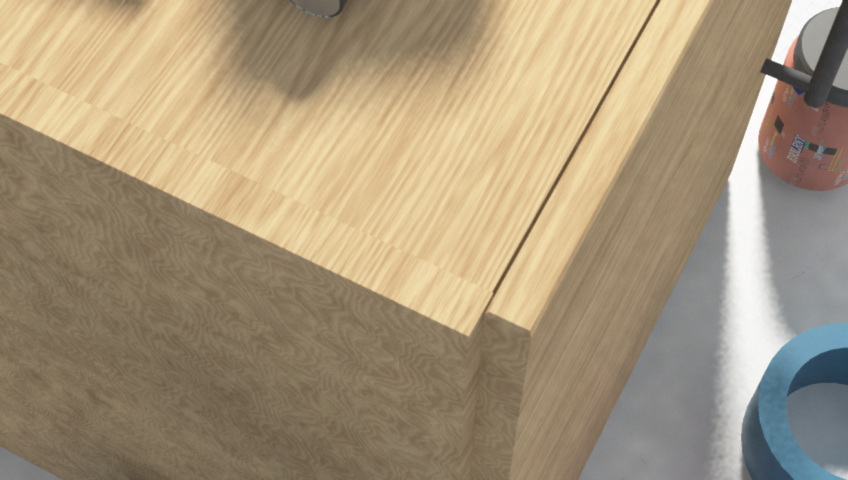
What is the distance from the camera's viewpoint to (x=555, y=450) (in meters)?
0.613

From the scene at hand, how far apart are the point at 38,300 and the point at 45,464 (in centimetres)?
27.0

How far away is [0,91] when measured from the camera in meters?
0.435

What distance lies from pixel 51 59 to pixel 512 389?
0.543ft

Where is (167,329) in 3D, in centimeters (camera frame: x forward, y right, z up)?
(51.8, -8.8, -3.1)

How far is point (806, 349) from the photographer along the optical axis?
80.8 cm

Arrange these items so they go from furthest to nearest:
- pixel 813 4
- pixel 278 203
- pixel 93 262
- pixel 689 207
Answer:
pixel 813 4 → pixel 689 207 → pixel 93 262 → pixel 278 203

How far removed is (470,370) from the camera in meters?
0.425

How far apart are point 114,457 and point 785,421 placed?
13.54 inches

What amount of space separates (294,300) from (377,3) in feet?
0.303

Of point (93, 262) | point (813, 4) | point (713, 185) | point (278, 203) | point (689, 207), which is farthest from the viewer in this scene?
point (813, 4)

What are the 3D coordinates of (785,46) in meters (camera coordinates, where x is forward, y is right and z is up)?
(1.740, 0.418, 0.224)

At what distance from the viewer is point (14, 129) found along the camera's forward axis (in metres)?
0.436

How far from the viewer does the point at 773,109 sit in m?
0.880

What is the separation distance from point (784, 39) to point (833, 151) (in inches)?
36.13

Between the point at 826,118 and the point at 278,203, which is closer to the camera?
the point at 278,203

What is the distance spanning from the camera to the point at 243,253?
1.404ft

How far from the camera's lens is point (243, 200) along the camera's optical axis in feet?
1.371

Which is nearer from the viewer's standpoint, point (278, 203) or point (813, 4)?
point (278, 203)

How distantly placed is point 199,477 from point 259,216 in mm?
280

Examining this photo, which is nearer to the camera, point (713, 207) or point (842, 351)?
point (842, 351)

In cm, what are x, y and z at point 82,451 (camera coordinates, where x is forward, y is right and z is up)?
(74.0, -16.8, -10.4)

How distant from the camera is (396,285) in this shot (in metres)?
0.405
